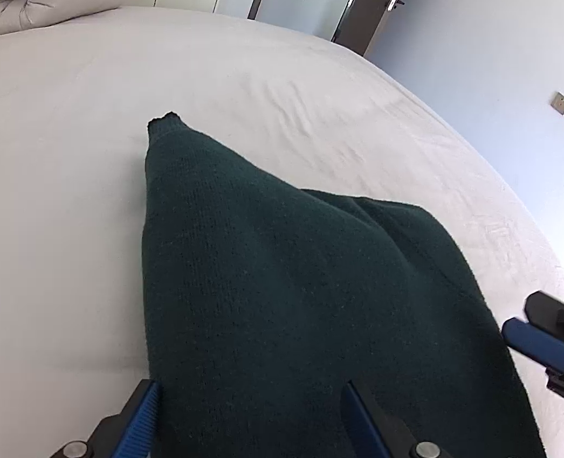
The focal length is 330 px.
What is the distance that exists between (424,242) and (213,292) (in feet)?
0.546

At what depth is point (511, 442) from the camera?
139 mm

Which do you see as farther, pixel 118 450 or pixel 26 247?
pixel 26 247

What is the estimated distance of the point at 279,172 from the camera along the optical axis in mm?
324

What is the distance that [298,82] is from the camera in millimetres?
607

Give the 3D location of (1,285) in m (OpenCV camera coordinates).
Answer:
(-0.167, 0.024, 0.145)

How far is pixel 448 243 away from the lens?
0.242m

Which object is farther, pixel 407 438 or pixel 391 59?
pixel 391 59

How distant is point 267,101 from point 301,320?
0.401 m

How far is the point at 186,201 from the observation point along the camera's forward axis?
0.550 ft

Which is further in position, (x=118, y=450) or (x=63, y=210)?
(x=63, y=210)

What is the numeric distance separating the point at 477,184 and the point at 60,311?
64.2cm

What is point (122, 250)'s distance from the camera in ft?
0.642

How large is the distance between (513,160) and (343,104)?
1284 mm

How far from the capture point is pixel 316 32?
337.6 centimetres

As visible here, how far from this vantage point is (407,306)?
17.9cm

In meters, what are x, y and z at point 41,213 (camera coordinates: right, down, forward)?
(-0.170, -0.021, 0.194)

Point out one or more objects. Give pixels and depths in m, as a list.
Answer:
- dark green knitted garment [295, 355]: 0.130 m
